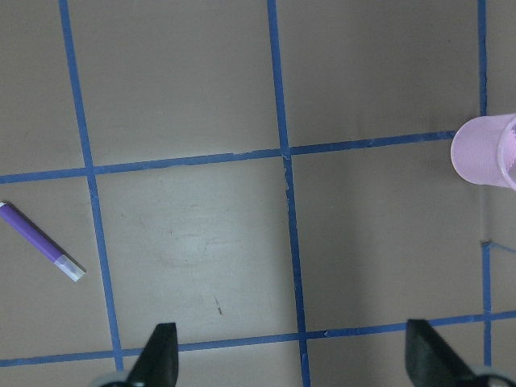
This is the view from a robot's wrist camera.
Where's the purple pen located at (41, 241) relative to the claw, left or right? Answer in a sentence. The side of the gripper that the purple pen located at (41, 241) is on is the left.
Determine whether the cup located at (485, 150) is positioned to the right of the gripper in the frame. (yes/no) yes
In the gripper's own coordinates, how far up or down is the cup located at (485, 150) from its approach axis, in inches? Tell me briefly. You'd move 3 inches up.
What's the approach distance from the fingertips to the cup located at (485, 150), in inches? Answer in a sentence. Projected onto the approach axis, the distance from the fingertips to the cup located at (485, 150) comes to 9 inches.
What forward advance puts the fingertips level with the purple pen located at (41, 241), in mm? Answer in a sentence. The forward distance from the fingertips along the approach axis to the purple pen located at (41, 241) is 295 millimetres.
